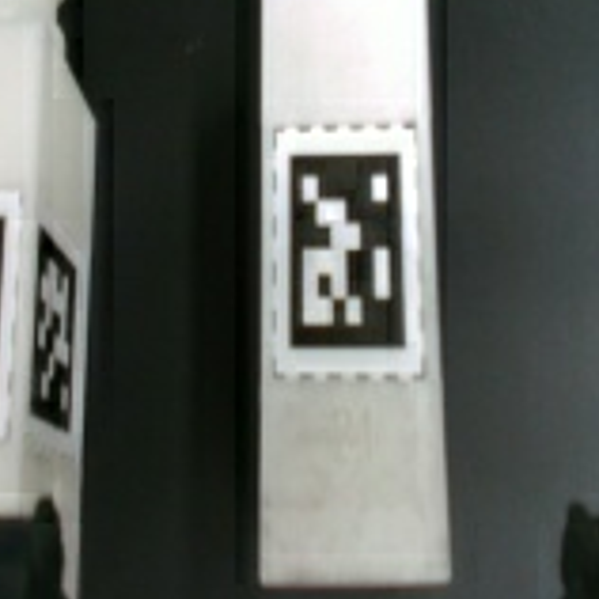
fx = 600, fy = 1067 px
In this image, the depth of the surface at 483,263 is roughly 0.137 metres.
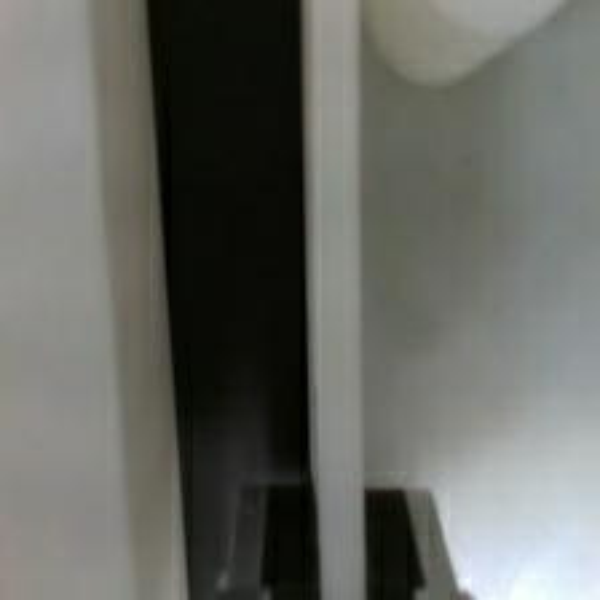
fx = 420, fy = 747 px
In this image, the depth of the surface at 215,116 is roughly 0.093 metres.
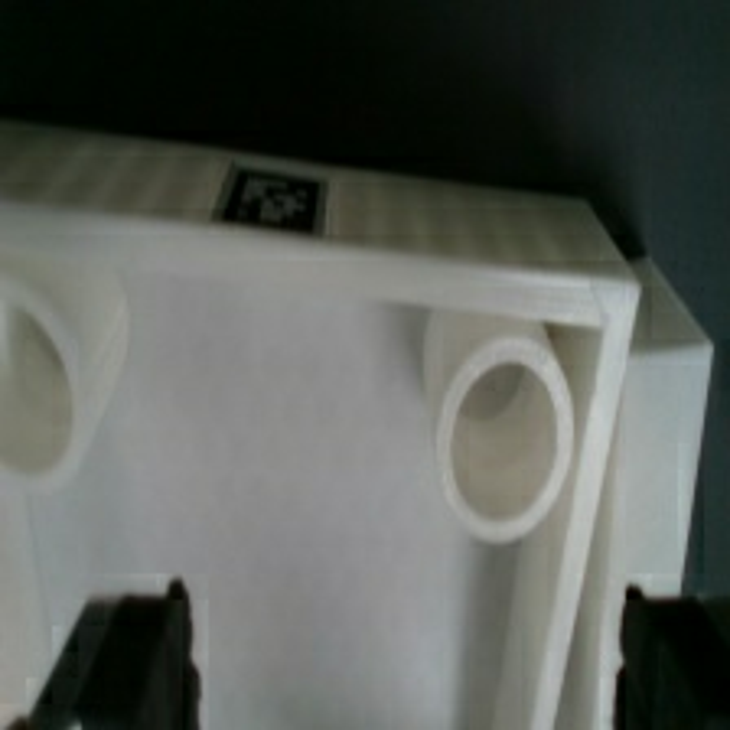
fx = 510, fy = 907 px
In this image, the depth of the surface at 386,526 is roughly 0.162 metres.
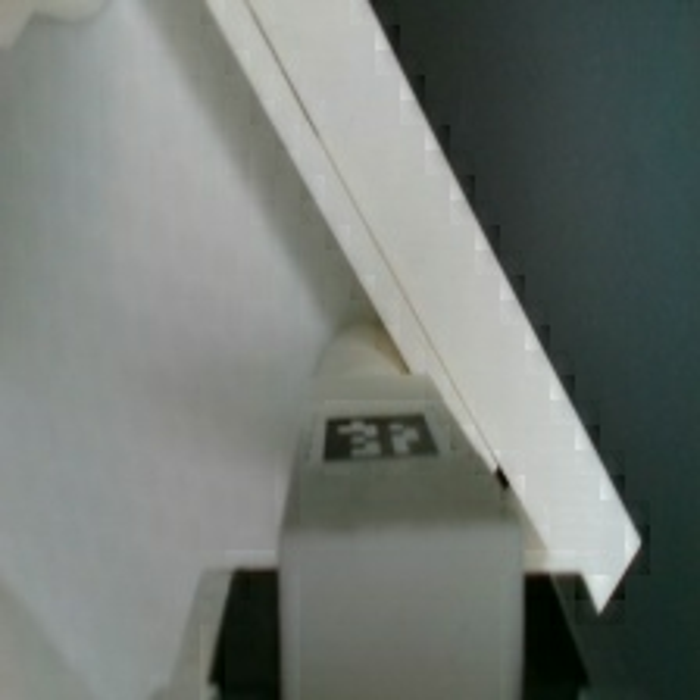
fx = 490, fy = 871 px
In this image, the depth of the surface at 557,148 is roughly 0.162 metres.
